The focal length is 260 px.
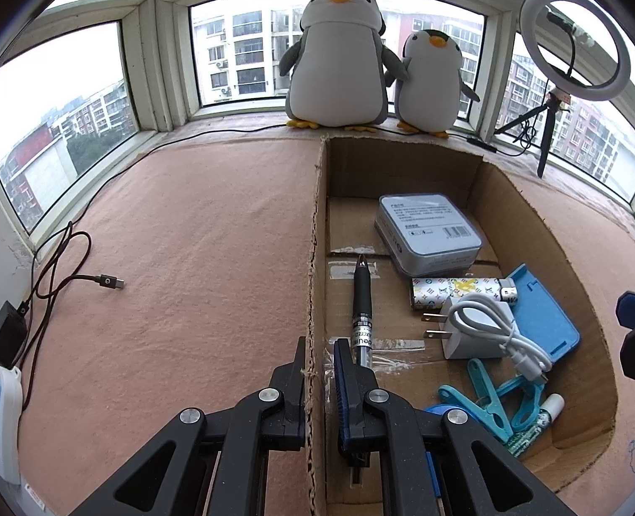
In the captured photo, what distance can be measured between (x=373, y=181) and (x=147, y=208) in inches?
10.15

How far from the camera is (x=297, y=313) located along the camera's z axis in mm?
165

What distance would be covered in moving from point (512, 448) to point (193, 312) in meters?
0.218

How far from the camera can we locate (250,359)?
0.467 feet

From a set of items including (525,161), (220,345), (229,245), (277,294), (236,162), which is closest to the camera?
(220,345)

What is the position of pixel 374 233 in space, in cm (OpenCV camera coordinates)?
(4.7, -2.0, 21.0)

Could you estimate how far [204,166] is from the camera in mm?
320

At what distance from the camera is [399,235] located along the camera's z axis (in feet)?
0.560

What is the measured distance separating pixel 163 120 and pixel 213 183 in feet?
1.213

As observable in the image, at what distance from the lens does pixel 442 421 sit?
61 mm

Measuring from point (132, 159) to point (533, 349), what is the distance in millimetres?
598

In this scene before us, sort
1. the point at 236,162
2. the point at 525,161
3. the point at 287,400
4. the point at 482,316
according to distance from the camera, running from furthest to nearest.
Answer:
the point at 525,161
the point at 236,162
the point at 482,316
the point at 287,400

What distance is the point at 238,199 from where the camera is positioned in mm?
257

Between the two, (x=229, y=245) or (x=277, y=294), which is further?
(x=229, y=245)

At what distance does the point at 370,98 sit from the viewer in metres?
0.367

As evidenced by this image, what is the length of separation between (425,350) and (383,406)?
0.278 feet

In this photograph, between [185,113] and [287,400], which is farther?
[185,113]

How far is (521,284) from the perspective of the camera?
149mm

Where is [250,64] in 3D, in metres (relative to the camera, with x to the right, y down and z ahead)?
(-0.153, -0.445, 0.453)

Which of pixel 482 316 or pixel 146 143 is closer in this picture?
pixel 482 316

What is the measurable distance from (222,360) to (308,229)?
128 mm

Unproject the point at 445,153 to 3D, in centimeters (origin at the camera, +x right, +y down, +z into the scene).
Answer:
(11.9, -10.0, 20.8)

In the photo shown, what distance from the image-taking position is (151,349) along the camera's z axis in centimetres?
14.3
